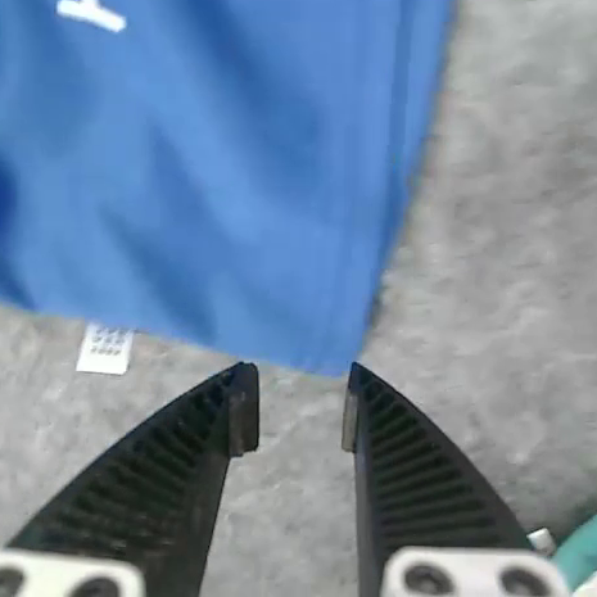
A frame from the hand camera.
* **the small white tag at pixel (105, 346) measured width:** 1.7 cm
